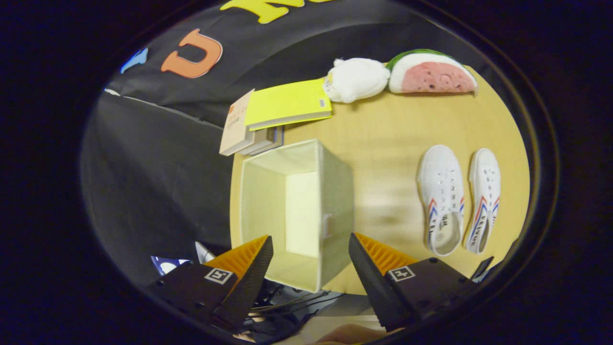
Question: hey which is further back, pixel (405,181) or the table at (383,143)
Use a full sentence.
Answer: Measured from the camera, the farther of pixel (405,181) and the table at (383,143) is the table at (383,143).

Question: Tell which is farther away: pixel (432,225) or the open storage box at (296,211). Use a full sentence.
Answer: Of pixel (432,225) and the open storage box at (296,211), the more remote from the camera is the open storage box at (296,211).

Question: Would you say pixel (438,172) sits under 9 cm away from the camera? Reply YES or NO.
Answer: NO

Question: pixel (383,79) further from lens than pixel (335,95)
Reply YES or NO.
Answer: NO

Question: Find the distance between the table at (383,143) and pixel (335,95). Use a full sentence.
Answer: A straight line from the table at (383,143) to pixel (335,95) would be 19.2 cm long.

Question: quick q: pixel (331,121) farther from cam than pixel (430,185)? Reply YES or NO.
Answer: YES

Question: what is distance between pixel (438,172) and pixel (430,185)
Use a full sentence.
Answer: As the crow flies, pixel (438,172) to pixel (430,185) is 3.5 cm.

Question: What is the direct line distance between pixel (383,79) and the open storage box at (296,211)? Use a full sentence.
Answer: The distance of pixel (383,79) from the open storage box at (296,211) is about 45.6 cm.

